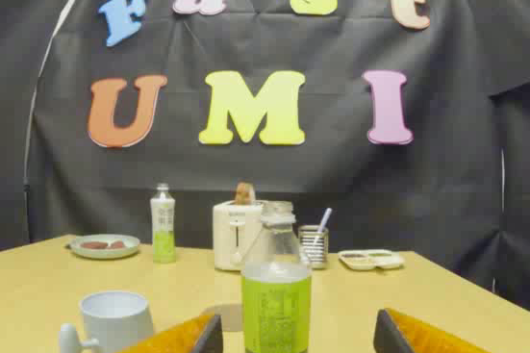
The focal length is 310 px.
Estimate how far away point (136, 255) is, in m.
0.762
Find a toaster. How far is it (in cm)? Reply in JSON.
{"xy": [238, 233], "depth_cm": 67.8}
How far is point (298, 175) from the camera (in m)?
1.006
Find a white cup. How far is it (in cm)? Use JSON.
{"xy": [113, 322], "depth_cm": 22.7}
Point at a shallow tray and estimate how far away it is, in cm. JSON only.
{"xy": [371, 260], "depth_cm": 74.0}
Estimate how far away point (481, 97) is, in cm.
98.0
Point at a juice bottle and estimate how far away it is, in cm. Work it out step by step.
Location: (276, 304)
Endpoints: (241, 296), (311, 296)
Size in pixels = 311 − 241 = 70 px
Physical size ≈ 5.8 cm
Depth = focal length × physical size ÷ size in pixels = 310 × 5.8 ÷ 70 = 25.7 cm
